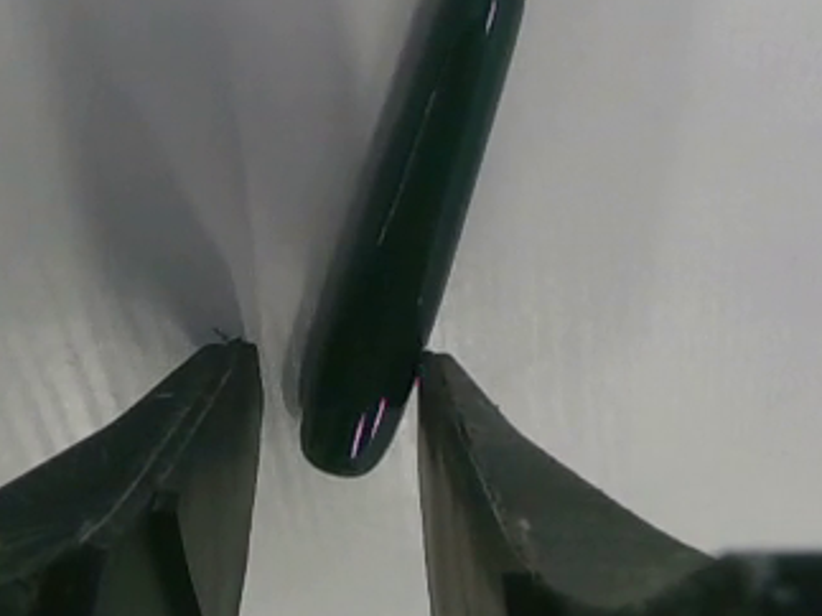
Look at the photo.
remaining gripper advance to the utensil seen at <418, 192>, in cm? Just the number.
0.9
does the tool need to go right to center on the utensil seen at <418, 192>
yes
